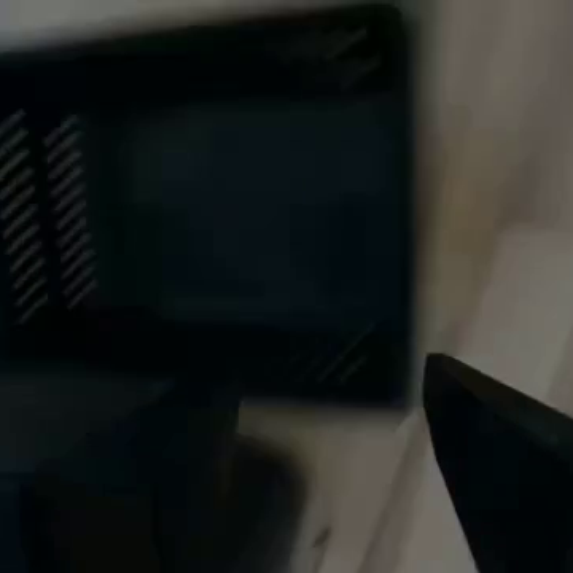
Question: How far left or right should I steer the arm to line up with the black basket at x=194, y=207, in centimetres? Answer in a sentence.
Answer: The lateral shift required before the jaws line up with the black basket at x=194, y=207 is 6.0 cm left.

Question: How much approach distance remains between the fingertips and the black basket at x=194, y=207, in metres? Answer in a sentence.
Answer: Along where the gripper points, the separation between its tips and the black basket at x=194, y=207 is 0.163 m.

